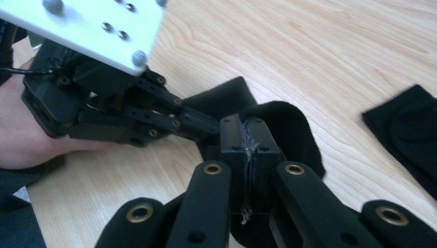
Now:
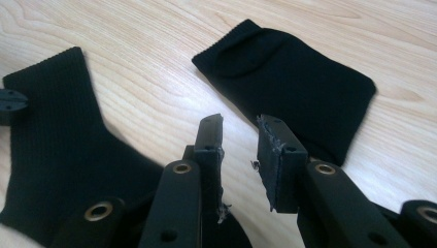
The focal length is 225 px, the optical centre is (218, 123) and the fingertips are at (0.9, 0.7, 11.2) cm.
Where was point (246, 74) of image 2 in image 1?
[422, 141]
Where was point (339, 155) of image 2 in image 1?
out of view
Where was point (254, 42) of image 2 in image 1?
[431, 111]
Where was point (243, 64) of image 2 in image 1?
[420, 131]
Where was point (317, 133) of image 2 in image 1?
out of view
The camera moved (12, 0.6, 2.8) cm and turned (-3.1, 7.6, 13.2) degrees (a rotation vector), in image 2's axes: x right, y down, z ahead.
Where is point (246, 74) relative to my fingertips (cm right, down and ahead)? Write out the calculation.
Match in image 1: (422, 141)
Lens distortion: small
With the camera's turn undone = (422, 141) rotated by (3.1, -7.6, -13.2) degrees = (371, 88)
Shift in x = 371 - 246 = 125 px
Pixels from centre = 371 - 218 = 153 px
Depth = (focal length * move right - pixels from centre * move ahead) / shift = (225 * 12 - 153 * 2.8) / 125 = (2700 - 428.4) / 125 = 2271.6 / 125 = 18.2 cm
Right of the camera = (x - centre x) * depth / focal length = (246 - 218) * 18.2 / 225 = 2.3 cm
Down from the camera = (y - centre y) * depth / focal length = (74 - 123) * 18.2 / 225 = -4.0 cm
Offset = (right, down, depth) - fingertips = (2.3, -4.0, 18.2) - (0.9, 0.7, 11.2) = (1.4, -4.7, 7.0) cm
Would the fingertips close on that exact spot? no
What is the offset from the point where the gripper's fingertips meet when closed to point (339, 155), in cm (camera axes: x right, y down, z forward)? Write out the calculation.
Match in image 1: out of view, so can't triangulate
Estimated depth: about 13.9 cm
Right of the camera = (x - centre x) * depth / focal length = (339 - 218) * 13.9 / 225 = 7.5 cm
Down from the camera = (y - centre y) * depth / focal length = (155 - 123) * 13.9 / 225 = 2.0 cm
Offset = (right, down, depth) - fingertips = (7.5, 2.0, 13.9) - (0.9, 0.7, 11.2) = (6.6, 1.3, 2.7) cm
Would the fingertips close on that exact spot? no
